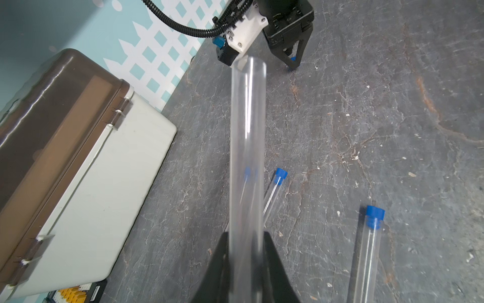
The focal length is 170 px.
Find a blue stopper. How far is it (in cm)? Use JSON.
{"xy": [375, 213], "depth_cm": 17.9}
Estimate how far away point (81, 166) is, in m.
0.25
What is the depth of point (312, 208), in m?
0.22
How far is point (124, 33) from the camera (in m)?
0.43
